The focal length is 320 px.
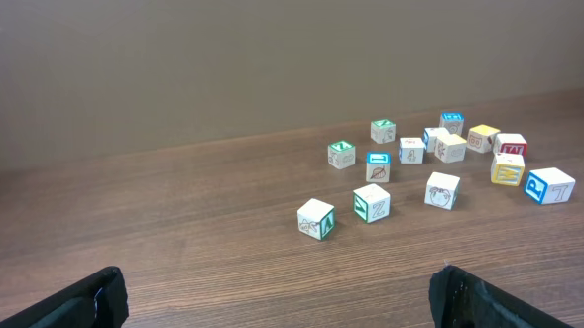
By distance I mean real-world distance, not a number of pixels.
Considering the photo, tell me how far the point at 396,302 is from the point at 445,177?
0.18 m

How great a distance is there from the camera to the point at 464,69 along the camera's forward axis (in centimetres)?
62.3

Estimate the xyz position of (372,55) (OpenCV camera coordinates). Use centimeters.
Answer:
(14.6, -19.6, 59.1)

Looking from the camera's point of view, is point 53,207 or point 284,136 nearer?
point 53,207

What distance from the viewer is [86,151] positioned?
61.1 centimetres

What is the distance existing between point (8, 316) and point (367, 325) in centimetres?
34.1

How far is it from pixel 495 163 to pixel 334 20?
1.107 ft

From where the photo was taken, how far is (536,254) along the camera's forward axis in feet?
1.01

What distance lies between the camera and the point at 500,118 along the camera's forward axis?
58.3 cm

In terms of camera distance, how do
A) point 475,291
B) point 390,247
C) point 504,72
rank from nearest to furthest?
1. point 475,291
2. point 390,247
3. point 504,72

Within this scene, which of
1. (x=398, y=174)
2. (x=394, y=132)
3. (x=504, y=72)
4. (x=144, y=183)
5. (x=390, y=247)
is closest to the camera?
(x=390, y=247)

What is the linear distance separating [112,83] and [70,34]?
9.4 centimetres

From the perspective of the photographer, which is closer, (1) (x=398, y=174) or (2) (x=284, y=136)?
(1) (x=398, y=174)

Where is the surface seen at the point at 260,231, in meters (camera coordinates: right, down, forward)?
(-0.037, 0.079, 0.373)

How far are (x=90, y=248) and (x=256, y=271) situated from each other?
215 millimetres

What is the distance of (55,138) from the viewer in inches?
23.23

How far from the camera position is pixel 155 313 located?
286 mm

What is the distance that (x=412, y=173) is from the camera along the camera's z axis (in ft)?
1.48

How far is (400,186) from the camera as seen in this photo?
42.8cm

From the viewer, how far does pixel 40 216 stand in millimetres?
451

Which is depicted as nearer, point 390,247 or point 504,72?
point 390,247

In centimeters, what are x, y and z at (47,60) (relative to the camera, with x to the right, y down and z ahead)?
(-40.9, -17.2, 52.6)

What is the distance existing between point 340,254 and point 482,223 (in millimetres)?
162
